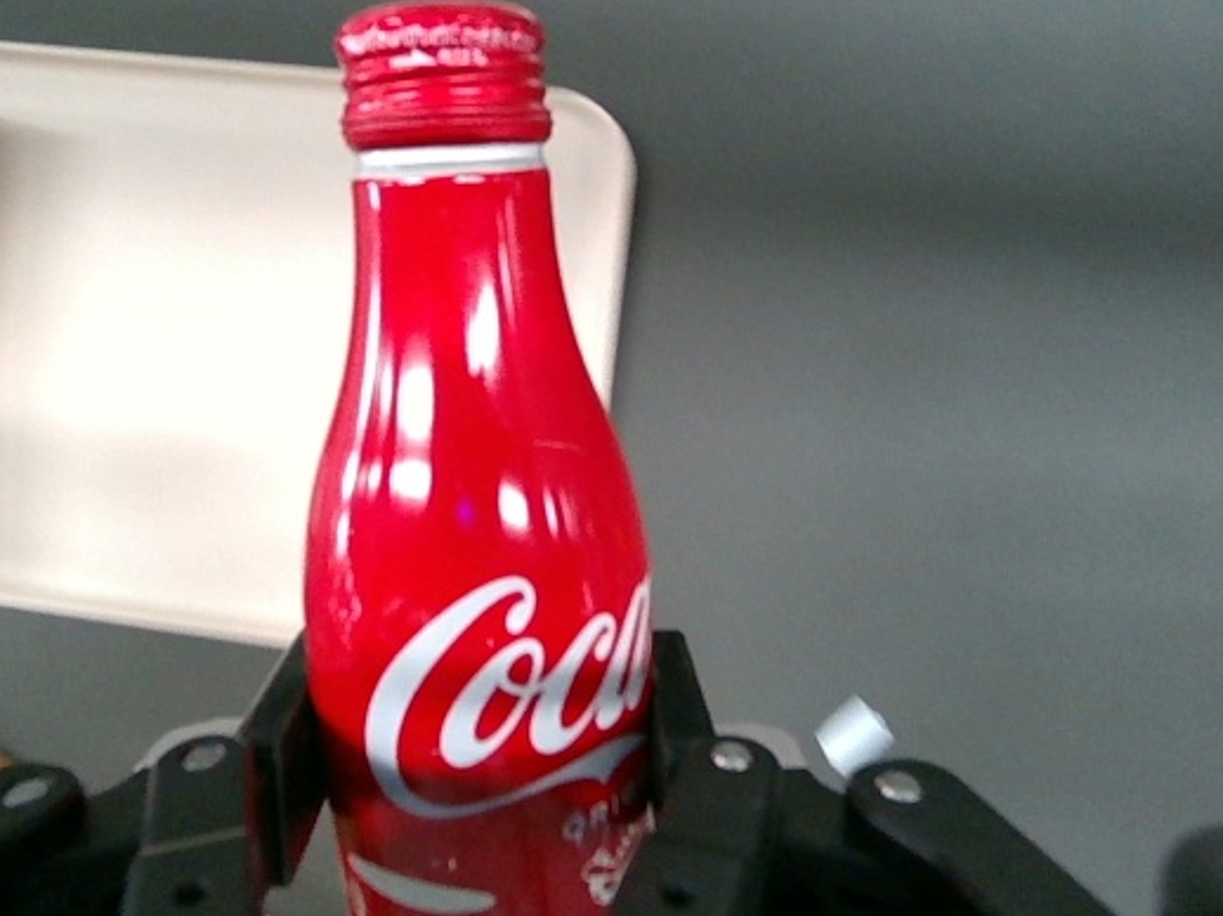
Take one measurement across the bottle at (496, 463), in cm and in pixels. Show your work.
Actual span ≈ 4.1 cm
Endpoints: (319, 463), (624, 463)
Apparent span = 624 - 319 = 305 px
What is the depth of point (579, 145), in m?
0.416
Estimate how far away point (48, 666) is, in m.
0.444
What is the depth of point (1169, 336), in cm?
39.3
